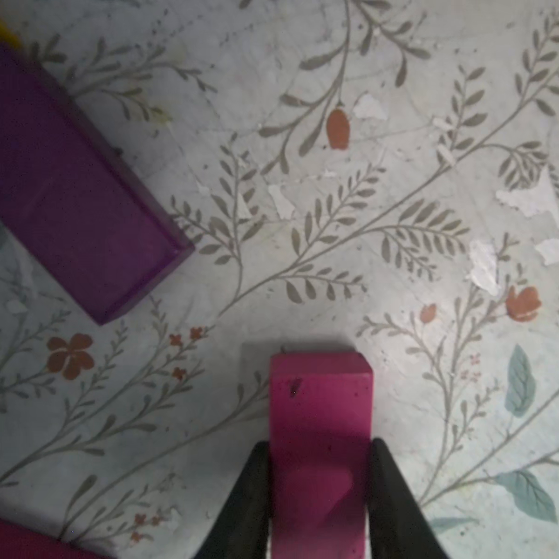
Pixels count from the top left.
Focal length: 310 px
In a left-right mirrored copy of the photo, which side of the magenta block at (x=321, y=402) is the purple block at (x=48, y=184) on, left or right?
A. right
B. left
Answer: A.
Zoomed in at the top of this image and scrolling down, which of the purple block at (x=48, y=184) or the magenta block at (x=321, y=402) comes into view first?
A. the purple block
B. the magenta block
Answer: A.
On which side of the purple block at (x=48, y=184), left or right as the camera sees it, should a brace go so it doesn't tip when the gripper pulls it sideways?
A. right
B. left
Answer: A.
